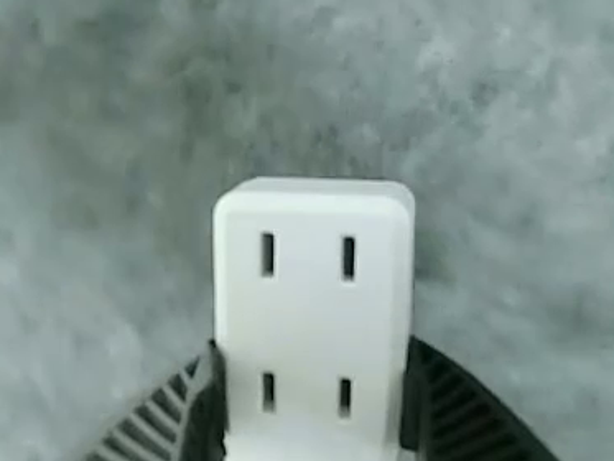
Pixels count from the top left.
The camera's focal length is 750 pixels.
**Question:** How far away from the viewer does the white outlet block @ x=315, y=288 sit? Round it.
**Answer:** 11 centimeters, roughly.

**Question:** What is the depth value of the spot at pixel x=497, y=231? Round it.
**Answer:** I'd say 12 centimeters.

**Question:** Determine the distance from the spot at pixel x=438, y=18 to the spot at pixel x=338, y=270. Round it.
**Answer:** Roughly 4 centimeters.

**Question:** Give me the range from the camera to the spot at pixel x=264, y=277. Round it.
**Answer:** Somewhere near 11 centimeters.

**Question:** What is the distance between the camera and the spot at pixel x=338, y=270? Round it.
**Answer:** 10 centimeters.

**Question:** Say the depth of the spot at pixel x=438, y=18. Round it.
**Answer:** Roughly 11 centimeters.

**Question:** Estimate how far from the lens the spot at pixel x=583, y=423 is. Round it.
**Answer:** About 13 centimeters.

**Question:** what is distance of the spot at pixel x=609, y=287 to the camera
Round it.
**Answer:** It's about 12 centimeters away.

